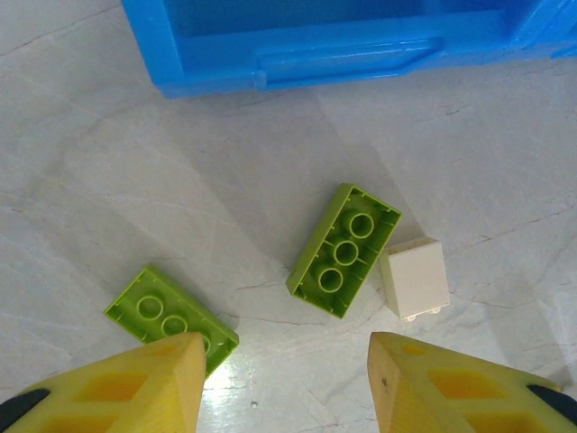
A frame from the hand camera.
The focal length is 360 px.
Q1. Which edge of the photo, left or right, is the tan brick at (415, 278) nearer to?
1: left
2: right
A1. 2

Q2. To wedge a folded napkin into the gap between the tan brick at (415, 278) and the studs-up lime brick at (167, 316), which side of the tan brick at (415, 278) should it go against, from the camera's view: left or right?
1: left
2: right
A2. 1

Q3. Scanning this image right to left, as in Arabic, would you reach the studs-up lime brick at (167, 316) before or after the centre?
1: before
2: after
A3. 2

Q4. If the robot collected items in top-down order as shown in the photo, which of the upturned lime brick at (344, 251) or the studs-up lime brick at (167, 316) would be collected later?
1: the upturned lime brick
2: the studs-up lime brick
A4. 2

